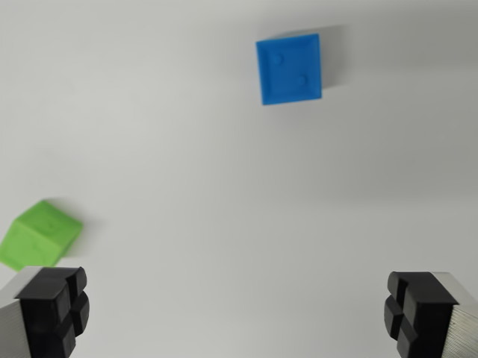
To touch the green cube @ 40,235 and then the blue cube @ 289,60, should the gripper travel to the right or left?
right
So that the arms' paths don't cross, which object should the right-hand arm in the image handle, the green cube @ 40,235 or the blue cube @ 289,60?
the blue cube
Zoomed in at the bottom of this image and scrolling up, which of the blue cube @ 289,60 or the green cube @ 40,235 comes into view first?
the green cube
